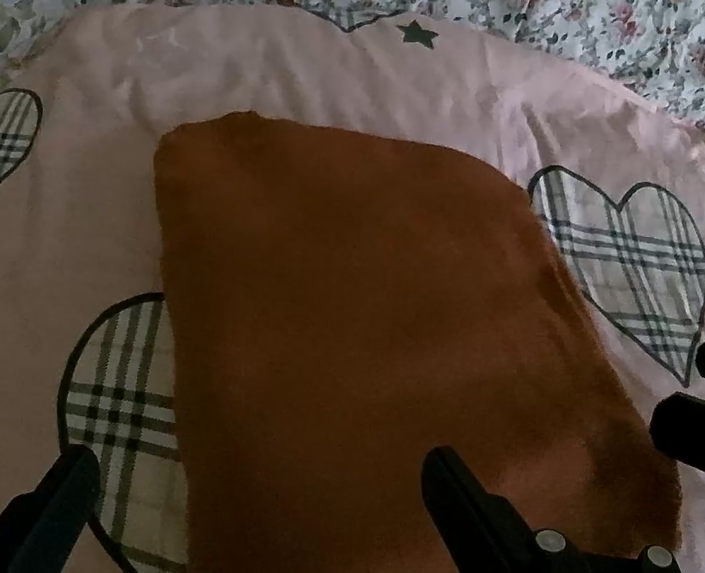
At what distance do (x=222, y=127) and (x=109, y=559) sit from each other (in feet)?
0.83

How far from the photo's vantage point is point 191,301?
18.4cm

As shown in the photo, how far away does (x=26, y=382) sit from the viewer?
0.18 meters

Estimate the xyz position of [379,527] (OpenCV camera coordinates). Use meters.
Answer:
(0.014, 0.089, 0.147)

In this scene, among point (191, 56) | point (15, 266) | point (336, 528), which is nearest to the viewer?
point (336, 528)

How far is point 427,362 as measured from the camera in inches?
7.48

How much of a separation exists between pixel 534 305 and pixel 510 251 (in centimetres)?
3.6

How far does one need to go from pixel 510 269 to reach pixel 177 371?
0.18 m

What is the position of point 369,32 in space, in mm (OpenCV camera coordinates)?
(28, -241, 367)

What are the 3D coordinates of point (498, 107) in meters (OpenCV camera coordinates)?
(0.138, -0.161, 0.357)

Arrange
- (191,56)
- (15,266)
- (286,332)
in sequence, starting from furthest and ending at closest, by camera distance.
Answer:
(191,56) > (15,266) > (286,332)

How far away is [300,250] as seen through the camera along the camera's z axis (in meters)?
0.21

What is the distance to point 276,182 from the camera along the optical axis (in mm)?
235

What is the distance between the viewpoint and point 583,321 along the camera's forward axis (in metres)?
0.23

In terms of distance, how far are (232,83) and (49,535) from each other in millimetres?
336

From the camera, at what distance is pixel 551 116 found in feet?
1.24

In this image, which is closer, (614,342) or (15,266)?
(15,266)

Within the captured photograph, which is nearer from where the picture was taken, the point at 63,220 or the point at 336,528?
the point at 336,528

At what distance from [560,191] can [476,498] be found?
12.36 inches

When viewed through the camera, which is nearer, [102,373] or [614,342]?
[102,373]

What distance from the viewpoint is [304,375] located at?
173 millimetres

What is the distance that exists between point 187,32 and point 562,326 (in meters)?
0.39

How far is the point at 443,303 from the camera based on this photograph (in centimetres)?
21.0
